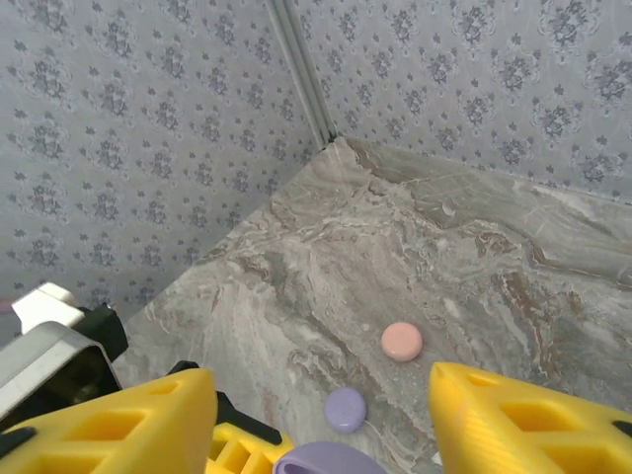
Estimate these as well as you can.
**Question:** For this image, determine the depth of pixel (393, 186). I need it in centimeters. Round it. Spell it out.
**Answer:** seventy centimetres

**Question:** How far does pixel (216, 266) lie from the point of view of this shot? I need it in centimeters. Round it. Spell it out.
**Answer:** seventy centimetres

**Question:** how far away is pixel (200, 397) from the camera in this shot
I need it in centimeters. Round it. Spell it out.
**Answer:** eight centimetres

**Question:** Depth estimate for pixel (260, 400), please. I need it in centimeters. Round it. Spell it out.
**Answer:** forty-nine centimetres

**Question:** Quick one: depth of pixel (50, 301)? I need it in centimeters. Round it. Spell it out.
**Answer:** fifteen centimetres

**Question:** distance camera pixel (72, 225)
I need it in centimeters. Round it. Spell it out.
**Answer:** sixty-two centimetres

